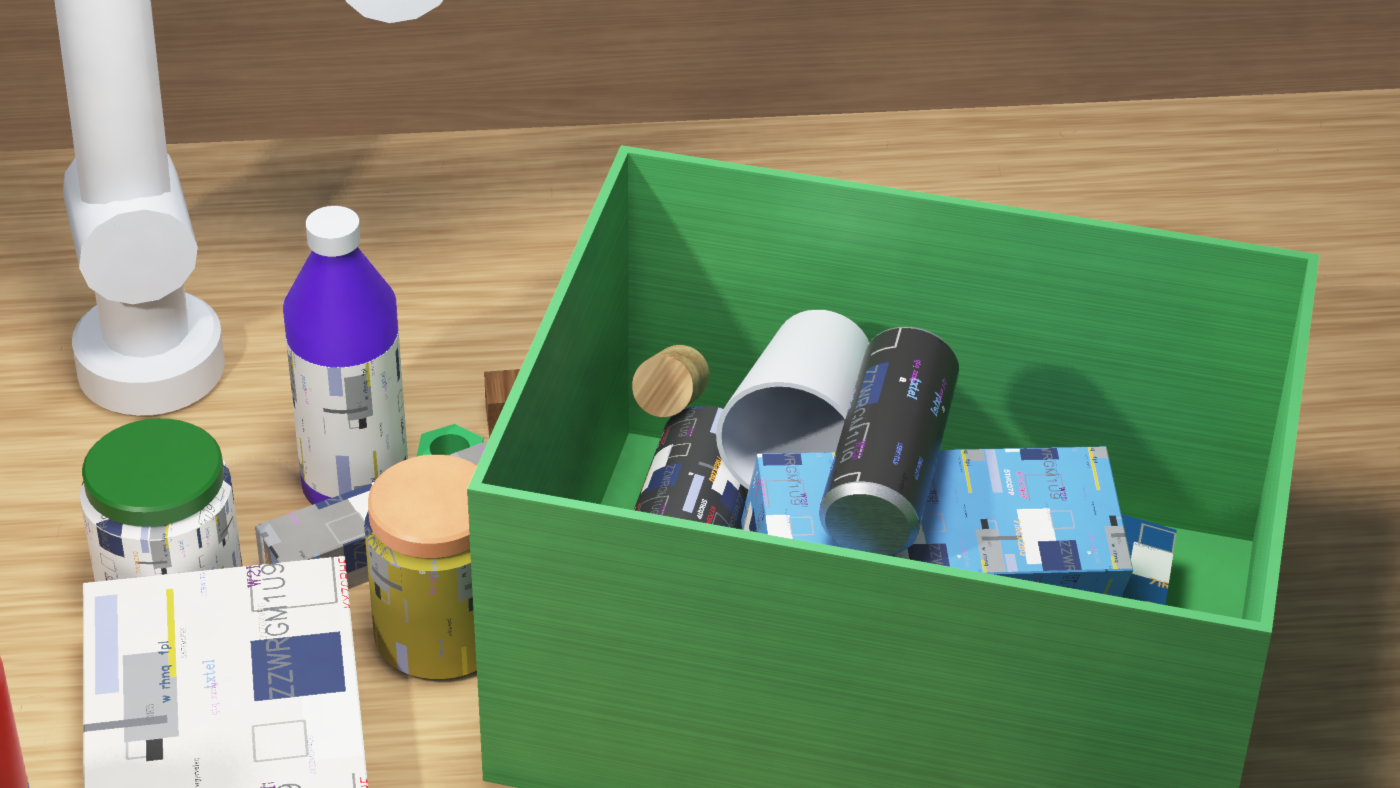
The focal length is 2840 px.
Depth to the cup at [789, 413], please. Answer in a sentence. The range from the camera to the cup at [789, 413] is 164 centimeters.
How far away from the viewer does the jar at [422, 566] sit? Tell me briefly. The scene depth at the jar at [422, 566] is 156 centimeters.
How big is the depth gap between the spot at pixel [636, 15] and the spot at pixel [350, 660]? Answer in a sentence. Relative to the spot at pixel [350, 660], the spot at pixel [636, 15] is further back by 175 centimeters.
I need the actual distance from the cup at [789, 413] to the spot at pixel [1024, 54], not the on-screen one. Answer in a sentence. The cup at [789, 413] and the spot at pixel [1024, 54] sit about 170 centimeters from each other.
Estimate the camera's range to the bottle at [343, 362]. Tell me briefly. The bottle at [343, 362] sits 164 centimeters from the camera.
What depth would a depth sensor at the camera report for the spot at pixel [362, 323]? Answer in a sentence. The camera sees the spot at pixel [362, 323] at a depth of 163 centimeters.
